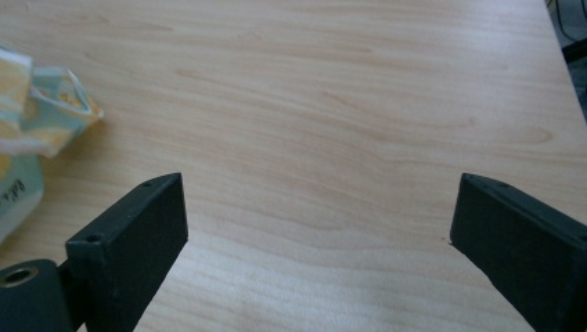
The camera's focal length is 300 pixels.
**Say the depth of the cloth at <42, 104>. (in m) Tell me briefly.**
Somewhere near 0.176 m.

**Please compute the straight-line distance between the cloth at <42, 104> and the point at <447, 267>. (in m) Tell me briefly.**
My estimate is 0.237 m.

**Depth of the point at <229, 29> from the viewer? (in m) Tell me briefly.**
0.263 m from the camera.

**What's the distance from my viewpoint to the point at <447, 267>? (in m) Tell me briefly.**
About 0.137 m.

**Along the viewing direction, how far away is the point at <151, 162>? (in m) Tell me briefly.**
It's 0.181 m away.

**Looking at this photo, what's the depth of the point at <515, 103>? (in m) Tell me briefly.**
Around 0.194 m.

**What's the depth to the point at <428, 74>? (in m) Tell me briefly.**
0.215 m or so.

**camera to the point at <107, 26> distance pls
(in m) Tell me briefly.**
The point at <107, 26> sits about 0.277 m away.

